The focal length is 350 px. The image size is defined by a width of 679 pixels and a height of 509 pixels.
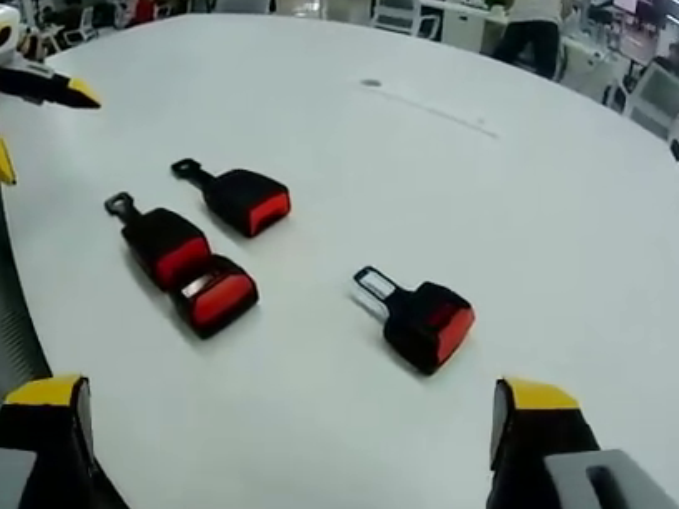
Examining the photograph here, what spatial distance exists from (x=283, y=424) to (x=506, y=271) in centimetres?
24.1

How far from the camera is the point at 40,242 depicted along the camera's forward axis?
0.272 meters

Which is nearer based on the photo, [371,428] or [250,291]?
[371,428]

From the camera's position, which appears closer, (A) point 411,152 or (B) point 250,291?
(B) point 250,291

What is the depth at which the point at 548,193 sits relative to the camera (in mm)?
443

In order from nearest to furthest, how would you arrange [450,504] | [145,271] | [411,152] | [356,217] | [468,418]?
[450,504] → [468,418] → [145,271] → [356,217] → [411,152]

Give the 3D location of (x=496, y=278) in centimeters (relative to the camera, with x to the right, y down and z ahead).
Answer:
(14.7, 2.3, 30.4)

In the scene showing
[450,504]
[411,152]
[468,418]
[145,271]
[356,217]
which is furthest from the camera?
[411,152]

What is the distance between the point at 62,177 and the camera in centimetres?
35.8

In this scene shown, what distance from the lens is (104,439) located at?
0.161 m

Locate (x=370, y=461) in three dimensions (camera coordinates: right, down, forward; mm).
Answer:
(23, 121, 183)

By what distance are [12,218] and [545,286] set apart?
0.598 metres

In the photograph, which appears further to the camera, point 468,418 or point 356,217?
point 356,217

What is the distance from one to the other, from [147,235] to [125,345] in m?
0.092

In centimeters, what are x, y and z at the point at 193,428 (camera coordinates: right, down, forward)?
(-8.3, 10.7, 18.2)

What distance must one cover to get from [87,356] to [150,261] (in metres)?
0.089

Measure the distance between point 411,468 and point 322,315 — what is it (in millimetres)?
128

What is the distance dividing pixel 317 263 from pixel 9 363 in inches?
10.74

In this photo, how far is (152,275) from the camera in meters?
0.242

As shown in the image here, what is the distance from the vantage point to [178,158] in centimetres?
40.4

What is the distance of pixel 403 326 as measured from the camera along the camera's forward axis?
0.228m

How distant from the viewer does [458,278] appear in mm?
300

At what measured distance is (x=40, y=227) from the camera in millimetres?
288
